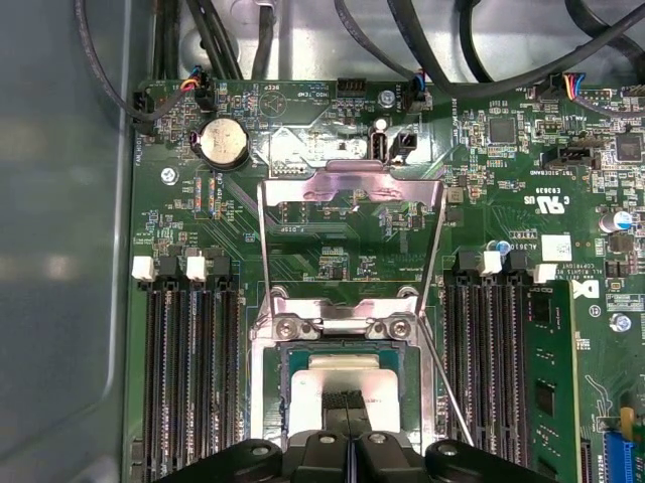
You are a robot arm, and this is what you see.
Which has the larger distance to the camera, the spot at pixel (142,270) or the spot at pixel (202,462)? I think the spot at pixel (142,270).
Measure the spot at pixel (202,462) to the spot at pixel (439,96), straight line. Estimated: 6.6 in.
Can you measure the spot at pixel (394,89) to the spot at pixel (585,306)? About 5.0 in apart.
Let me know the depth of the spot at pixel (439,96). 7.0 in.
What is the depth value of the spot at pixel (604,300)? I'd estimate 6.8 in.
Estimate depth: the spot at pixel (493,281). 6.4 in or so.
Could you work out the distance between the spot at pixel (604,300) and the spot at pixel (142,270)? Best guess: 7.6 in.
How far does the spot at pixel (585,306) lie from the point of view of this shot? 6.8 in.
